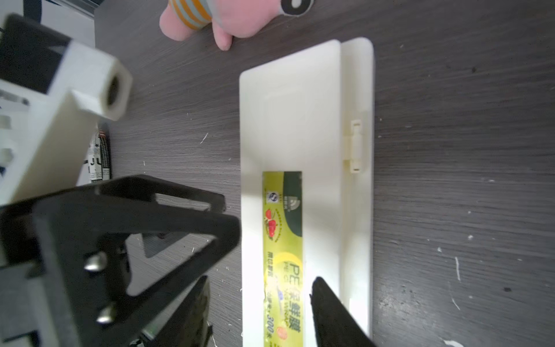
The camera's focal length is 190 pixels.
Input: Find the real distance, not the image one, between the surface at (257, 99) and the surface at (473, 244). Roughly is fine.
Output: ~0.19 metres.
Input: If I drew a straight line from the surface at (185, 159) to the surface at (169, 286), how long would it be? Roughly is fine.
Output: ~0.28 metres.
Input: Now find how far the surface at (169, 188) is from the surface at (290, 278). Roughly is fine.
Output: ~0.11 metres.
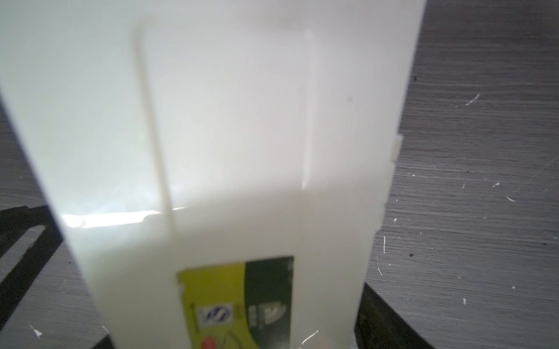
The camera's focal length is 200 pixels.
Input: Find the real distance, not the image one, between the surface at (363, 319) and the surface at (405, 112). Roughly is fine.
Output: ~0.15 metres.
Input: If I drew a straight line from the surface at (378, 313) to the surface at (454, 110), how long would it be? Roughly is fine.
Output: ~0.17 metres.
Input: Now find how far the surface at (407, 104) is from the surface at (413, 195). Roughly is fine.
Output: ~0.07 metres.
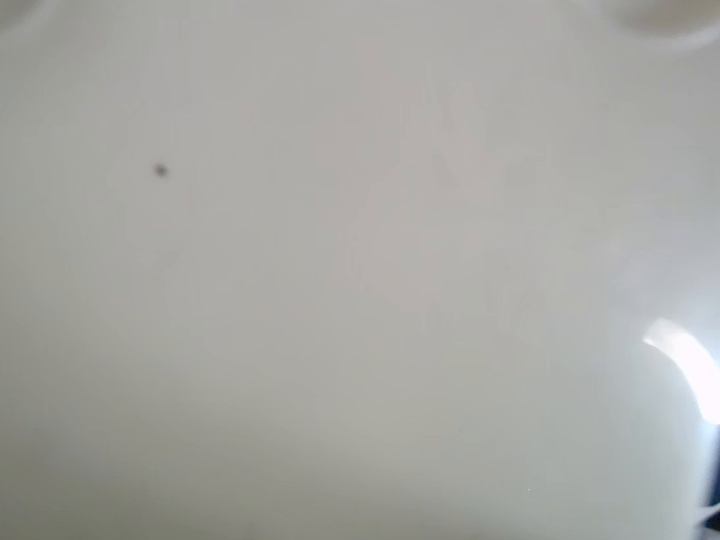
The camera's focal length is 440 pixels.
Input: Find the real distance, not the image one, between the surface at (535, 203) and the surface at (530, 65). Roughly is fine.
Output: ~0.01 metres.
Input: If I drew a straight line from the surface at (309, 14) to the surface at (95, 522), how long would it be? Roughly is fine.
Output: ~0.05 metres.
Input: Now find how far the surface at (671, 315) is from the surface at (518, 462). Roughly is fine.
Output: ~0.02 metres.
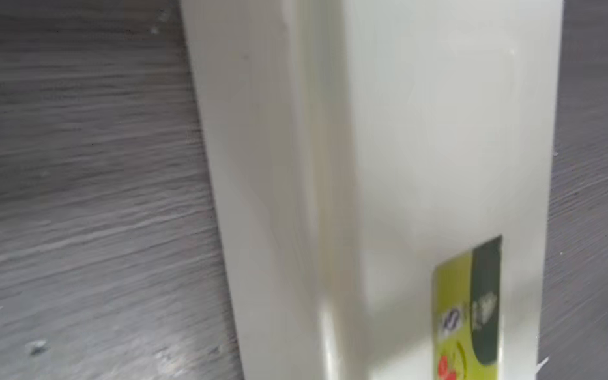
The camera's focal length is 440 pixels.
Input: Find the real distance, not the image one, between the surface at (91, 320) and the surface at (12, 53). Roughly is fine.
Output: ~0.08 metres.
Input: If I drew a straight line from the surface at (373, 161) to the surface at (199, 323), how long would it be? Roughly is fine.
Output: ~0.11 metres.
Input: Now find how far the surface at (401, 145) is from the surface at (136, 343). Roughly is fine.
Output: ~0.12 metres.
